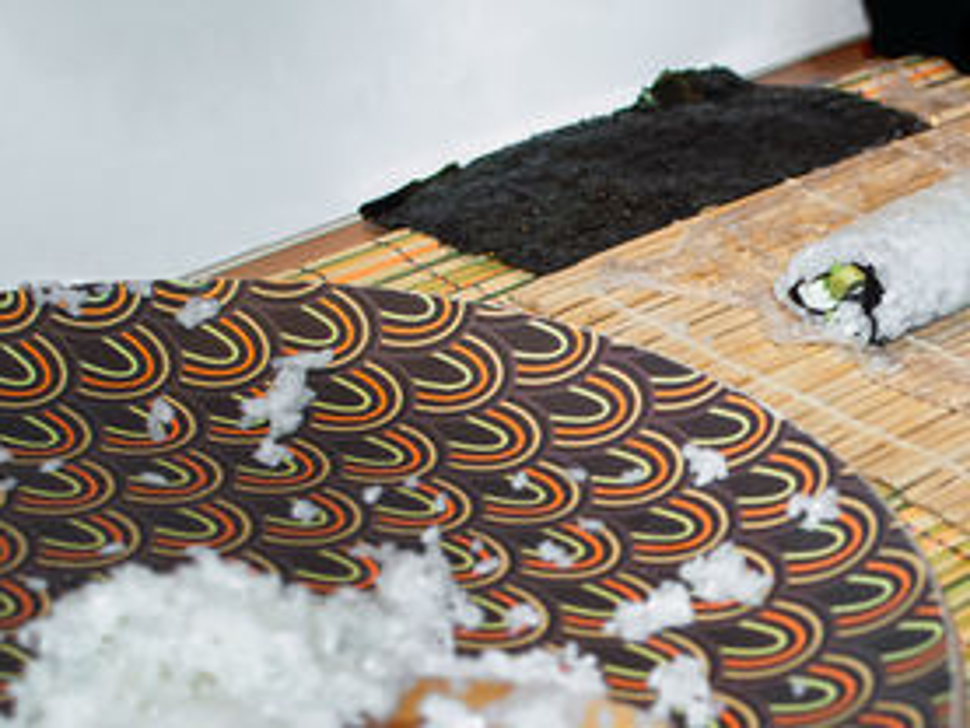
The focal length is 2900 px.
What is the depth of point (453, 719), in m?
0.696
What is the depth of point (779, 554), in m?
0.763
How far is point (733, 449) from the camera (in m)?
0.784
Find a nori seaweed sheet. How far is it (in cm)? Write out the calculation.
Location: (635, 166)
Edges: (376, 222), (922, 124)
Span in the image = sqrt((922 - 376)^2 + (222 - 124)^2) = 555 px
Physical span ≈ 19.8 cm
Depth = focal length * physical span / span in the image = 2900 * 19.8 / 555 = 103.5 cm
